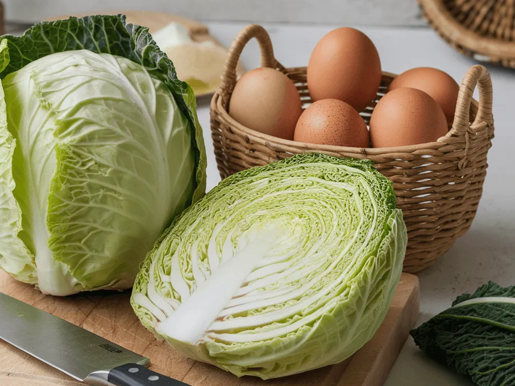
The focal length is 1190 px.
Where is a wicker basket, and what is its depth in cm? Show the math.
Position in the image: (410, 169)
Edge pixels: (212, 99), (480, 187)
Span in the image = sqrt((480 - 212)^2 + (187 - 99)^2) = 282 px
Actual span ≈ 18.6 cm
Distance from the camera = focal length * actual span / span in the image = 1190 * 18.6 / 282 = 78.5 cm
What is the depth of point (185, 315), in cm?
68.9
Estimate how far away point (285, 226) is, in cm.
71.9
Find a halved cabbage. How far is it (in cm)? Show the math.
Position in the image: (278, 268)
Edge pixels: (143, 324), (401, 214)
Span in the image = sqrt((401 - 143)^2 + (324 - 214)^2) = 280 px
Actual span ≈ 16.5 cm
Distance from the camera = focal length * actual span / span in the image = 1190 * 16.5 / 280 = 70.1 cm
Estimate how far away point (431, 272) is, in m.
0.837
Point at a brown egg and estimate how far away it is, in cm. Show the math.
Position in the image: (344, 68)
Edge pixels: (335, 29), (358, 111)
Span in the image = sqrt((358 - 335)^2 + (111 - 29)^2) = 85 px
Actual span ≈ 6.1 cm
Distance from the camera = focal length * actual span / span in the image = 1190 * 6.1 / 85 = 85.4 cm
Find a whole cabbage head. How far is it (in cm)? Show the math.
Position in the image: (75, 153)
Edge pixels: (47, 293), (100, 17)
Span in the image = sqrt((100 - 47)^2 + (293 - 17)^2) = 281 px
Actual span ≈ 17.6 cm
Distance from the camera = focal length * actual span / span in the image = 1190 * 17.6 / 281 = 74.5 cm
